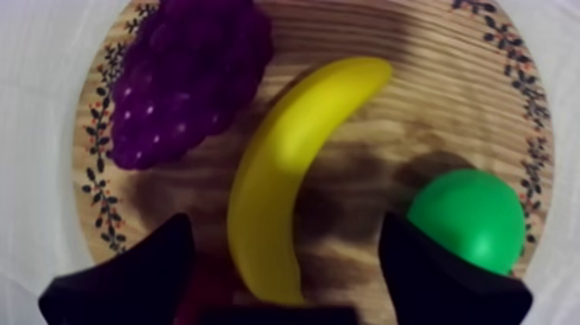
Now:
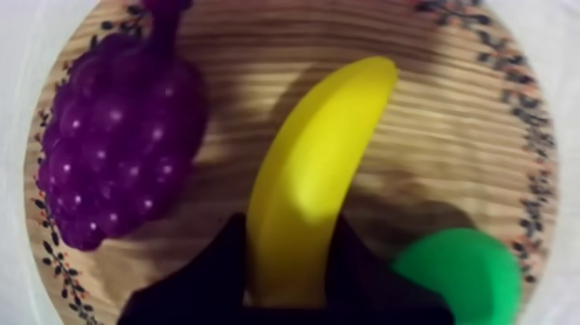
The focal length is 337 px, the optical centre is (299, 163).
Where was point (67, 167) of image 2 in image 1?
[148, 76]
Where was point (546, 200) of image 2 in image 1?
[543, 165]
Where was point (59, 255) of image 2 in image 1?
[102, 182]
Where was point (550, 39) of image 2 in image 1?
[547, 32]
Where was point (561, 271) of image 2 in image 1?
[558, 242]
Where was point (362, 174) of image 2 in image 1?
[388, 120]
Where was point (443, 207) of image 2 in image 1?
[455, 158]
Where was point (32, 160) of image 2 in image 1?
[91, 89]
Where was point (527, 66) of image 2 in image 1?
[525, 48]
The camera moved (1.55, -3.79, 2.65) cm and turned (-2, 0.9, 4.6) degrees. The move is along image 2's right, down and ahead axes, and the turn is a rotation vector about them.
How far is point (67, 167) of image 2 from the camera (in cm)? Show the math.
In image 1: (148, 76)
Lens distortion: too large to triangulate
Estimated depth ≈ 10.2 cm
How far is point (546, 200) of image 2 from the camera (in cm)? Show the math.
In image 1: (543, 165)
Lens distortion: too large to triangulate
Estimated depth ≈ 14.8 cm
